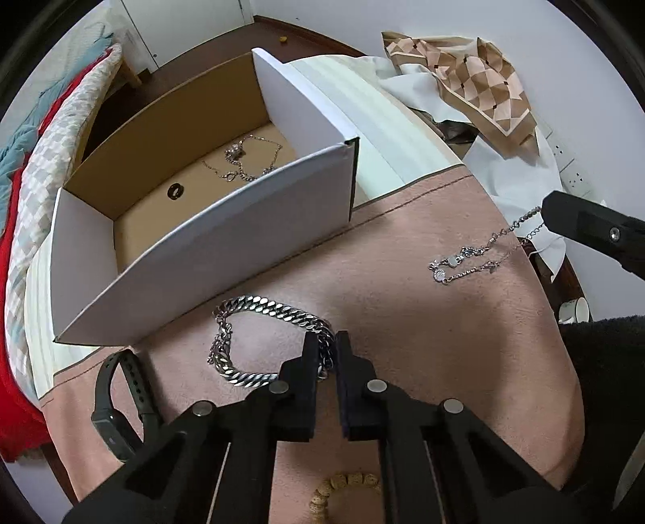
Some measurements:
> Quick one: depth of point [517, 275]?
13 cm
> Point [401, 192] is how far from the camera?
15 cm
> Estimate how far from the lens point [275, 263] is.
14 cm
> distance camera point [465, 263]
14 cm
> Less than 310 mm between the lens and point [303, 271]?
yes
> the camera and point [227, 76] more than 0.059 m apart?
yes
